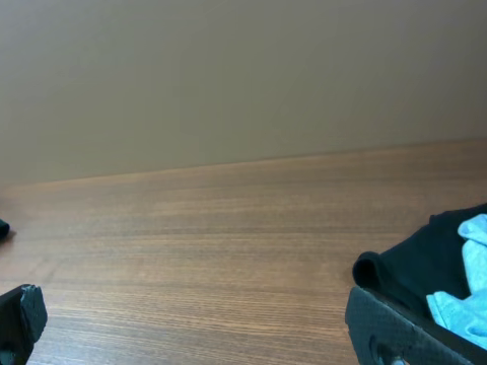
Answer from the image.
[request] How far in the gripper's pointing direction does the cloth at (484, 318) lie beyond the fingertips?
a: 10.9 centimeters
b: 19.8 centimeters
[reply] a: 10.9 centimeters
[request] Should the end effector go left or right so it's aligned with the cloth at (484, 318)?
a: left
b: right
[reply] b: right
[request] Based on the wrist camera, what up or down move of the end effector aligns it with the cloth at (484, 318)?
a: 12.4 centimeters down
b: 12.4 centimeters up
[reply] a: 12.4 centimeters down
